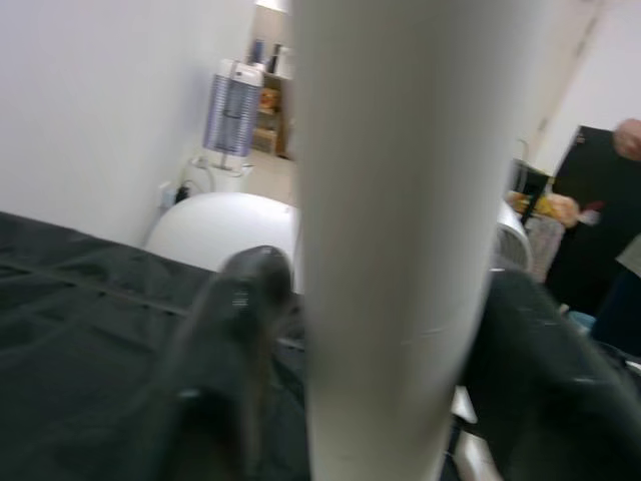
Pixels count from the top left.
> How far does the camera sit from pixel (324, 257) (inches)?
Pixel (324, 257) sits 2.5 in from the camera.
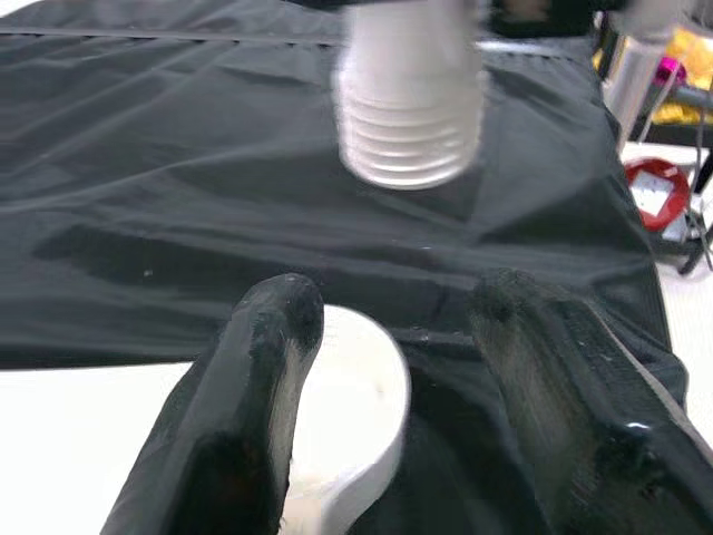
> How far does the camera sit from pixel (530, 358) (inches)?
Pixel (530, 358) sits 2.8 in from the camera.
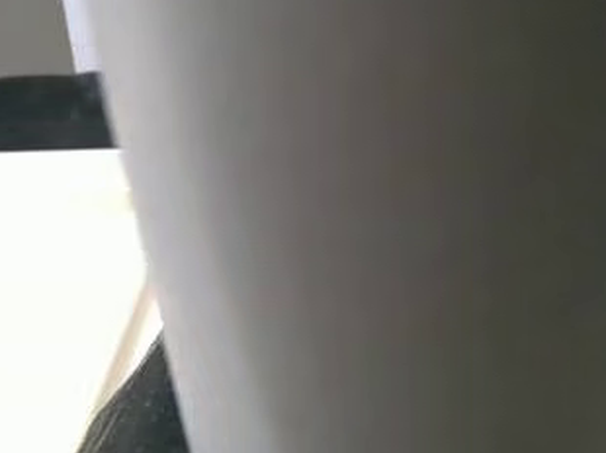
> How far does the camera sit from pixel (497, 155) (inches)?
Pixel (497, 155) sits 1.9 in from the camera.
